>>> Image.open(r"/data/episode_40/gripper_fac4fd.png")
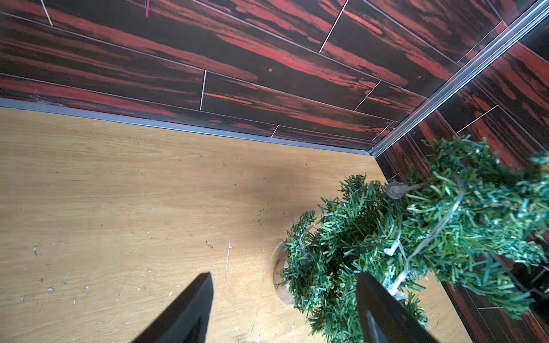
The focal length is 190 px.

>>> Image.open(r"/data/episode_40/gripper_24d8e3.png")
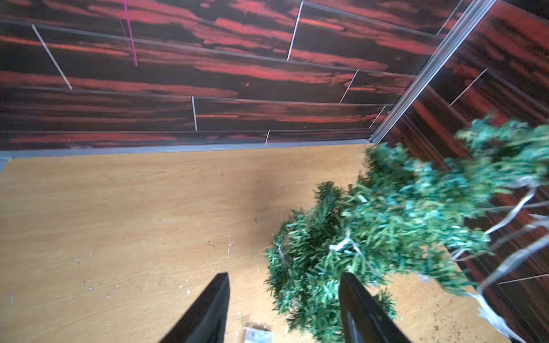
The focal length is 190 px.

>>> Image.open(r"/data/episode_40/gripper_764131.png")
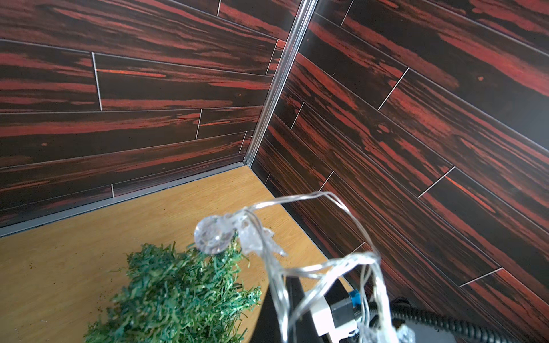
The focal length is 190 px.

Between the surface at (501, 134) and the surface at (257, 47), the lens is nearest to the surface at (501, 134).
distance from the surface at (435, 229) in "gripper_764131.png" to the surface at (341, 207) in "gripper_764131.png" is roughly 10.3 in
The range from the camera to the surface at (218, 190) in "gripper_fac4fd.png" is 17.7 in.
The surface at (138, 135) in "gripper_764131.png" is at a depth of 19.3 in.
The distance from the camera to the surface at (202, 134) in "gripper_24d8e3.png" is 22.4 in.
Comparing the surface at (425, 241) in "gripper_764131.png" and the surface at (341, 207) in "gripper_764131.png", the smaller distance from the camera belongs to the surface at (425, 241) in "gripper_764131.png".
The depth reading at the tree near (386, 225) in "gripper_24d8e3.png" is 6.8 in.
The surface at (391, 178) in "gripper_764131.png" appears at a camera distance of 22.0 in.
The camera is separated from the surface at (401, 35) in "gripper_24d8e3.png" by 20.5 in.
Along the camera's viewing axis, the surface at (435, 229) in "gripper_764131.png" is 20.5 in out.
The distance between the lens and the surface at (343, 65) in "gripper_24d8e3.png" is 21.0 in.
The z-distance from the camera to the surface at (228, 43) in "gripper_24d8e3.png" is 15.8 in.
